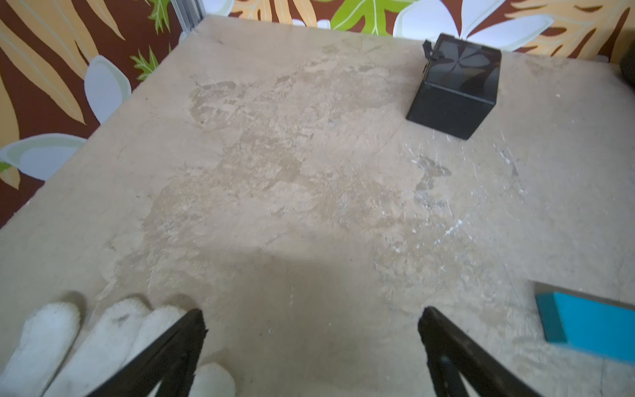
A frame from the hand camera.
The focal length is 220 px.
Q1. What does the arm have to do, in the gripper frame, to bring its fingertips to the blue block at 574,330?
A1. 16.2 centimetres right / 4.6 centimetres down / 2.6 centimetres forward

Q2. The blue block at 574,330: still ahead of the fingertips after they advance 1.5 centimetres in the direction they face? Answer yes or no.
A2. Yes

